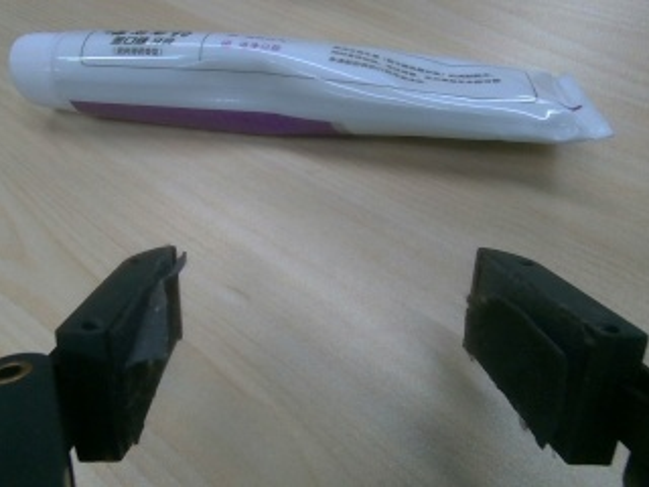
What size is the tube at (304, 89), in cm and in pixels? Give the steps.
Actual span: about 20.3 cm
Endpoints: (8, 60), (605, 120)
Span in pixels = sqrt((605 - 8)^2 + (120 - 60)^2) = 600 px
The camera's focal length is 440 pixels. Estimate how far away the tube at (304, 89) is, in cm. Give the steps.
Distance from the camera = focal length * actual span / span in pixels = 440 * 20.3 / 600 = 14.9 cm
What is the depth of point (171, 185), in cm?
15.9
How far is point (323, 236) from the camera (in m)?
0.141
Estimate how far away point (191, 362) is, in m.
0.127
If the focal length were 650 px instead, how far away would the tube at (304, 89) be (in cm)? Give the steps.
Distance from the camera = focal length * actual span / span in pixels = 650 * 20.3 / 600 = 22.0 cm
